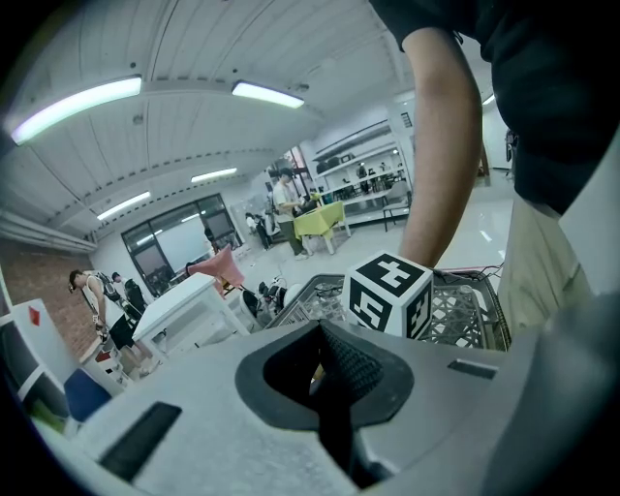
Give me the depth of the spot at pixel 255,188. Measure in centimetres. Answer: 532.0
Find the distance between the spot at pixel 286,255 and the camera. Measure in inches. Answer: 129.5
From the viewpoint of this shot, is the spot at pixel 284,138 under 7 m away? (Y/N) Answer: Y
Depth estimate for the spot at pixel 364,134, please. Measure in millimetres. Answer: 2263
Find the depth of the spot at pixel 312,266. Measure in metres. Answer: 2.292
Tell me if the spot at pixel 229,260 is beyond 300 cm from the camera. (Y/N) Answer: N
